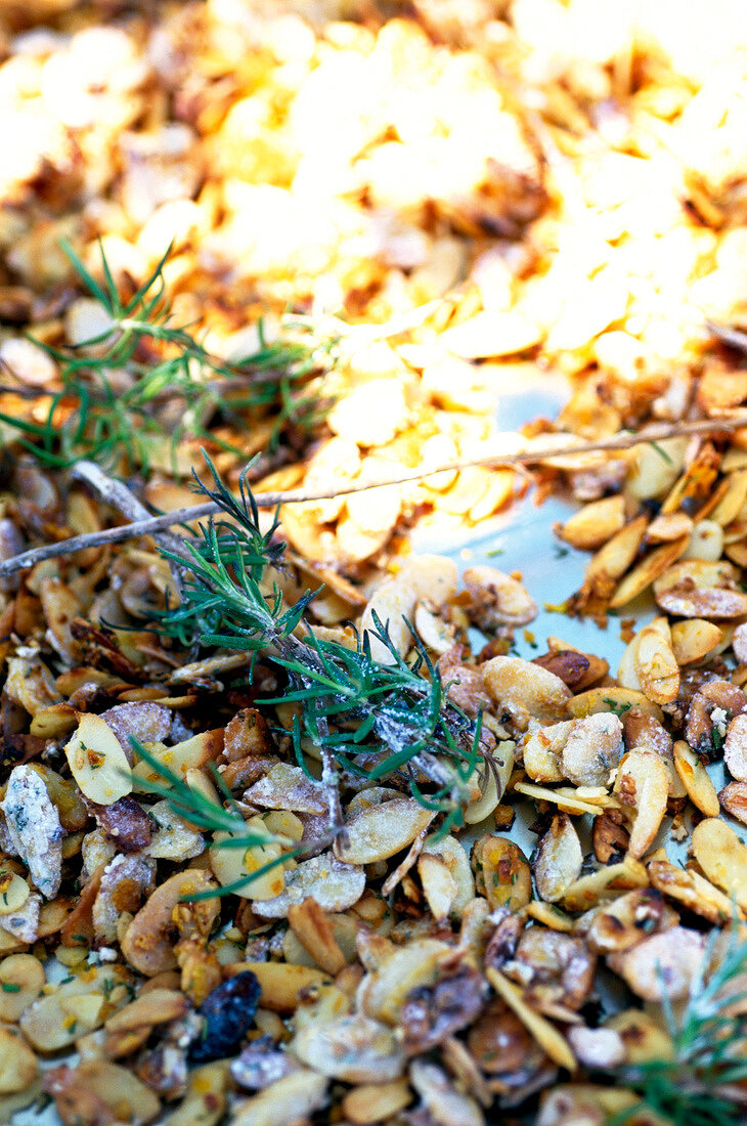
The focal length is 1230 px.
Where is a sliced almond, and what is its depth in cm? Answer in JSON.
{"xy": [533, 1021], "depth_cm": 19.6}
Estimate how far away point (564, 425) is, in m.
0.29
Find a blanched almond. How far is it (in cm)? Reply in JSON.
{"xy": [643, 796], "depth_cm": 22.7}
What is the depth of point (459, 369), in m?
0.29
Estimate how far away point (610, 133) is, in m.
0.31
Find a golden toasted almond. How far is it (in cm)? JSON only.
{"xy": [74, 1008], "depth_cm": 21.4}
